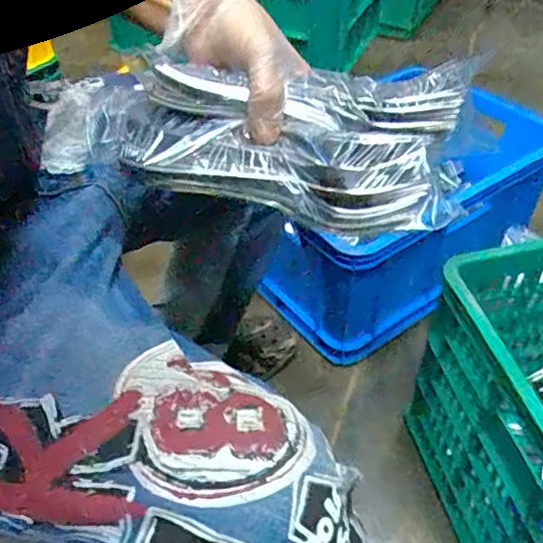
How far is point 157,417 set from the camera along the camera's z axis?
294mm

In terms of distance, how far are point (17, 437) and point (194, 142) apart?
21.2 cm

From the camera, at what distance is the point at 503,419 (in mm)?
576

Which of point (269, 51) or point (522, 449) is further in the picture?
point (522, 449)

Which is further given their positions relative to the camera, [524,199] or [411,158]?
[524,199]

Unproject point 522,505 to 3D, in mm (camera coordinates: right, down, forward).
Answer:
(251, 234, 572)

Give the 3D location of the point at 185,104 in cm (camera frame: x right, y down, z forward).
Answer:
(-6.0, -11.7, 40.0)

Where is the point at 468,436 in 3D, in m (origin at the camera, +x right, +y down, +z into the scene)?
(0.229, 0.192, 0.665)

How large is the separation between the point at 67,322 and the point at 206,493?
15.7cm

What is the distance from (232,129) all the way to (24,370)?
0.204 metres

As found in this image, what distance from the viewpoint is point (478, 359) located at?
60.8 cm

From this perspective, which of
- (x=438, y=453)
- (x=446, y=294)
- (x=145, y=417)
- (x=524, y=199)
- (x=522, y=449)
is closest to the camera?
(x=145, y=417)

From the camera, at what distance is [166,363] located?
33.3 cm

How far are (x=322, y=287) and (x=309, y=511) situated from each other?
2.090ft

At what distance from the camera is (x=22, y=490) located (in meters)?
0.293

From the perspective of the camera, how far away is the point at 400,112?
0.368m

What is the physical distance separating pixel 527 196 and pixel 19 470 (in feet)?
3.000

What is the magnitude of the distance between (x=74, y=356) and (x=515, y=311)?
2.000ft

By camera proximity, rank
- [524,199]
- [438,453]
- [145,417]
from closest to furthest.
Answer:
1. [145,417]
2. [438,453]
3. [524,199]

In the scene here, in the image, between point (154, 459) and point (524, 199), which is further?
point (524, 199)

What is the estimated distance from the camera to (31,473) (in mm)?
294

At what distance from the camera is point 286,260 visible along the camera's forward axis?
3.028ft

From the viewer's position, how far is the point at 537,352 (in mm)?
833
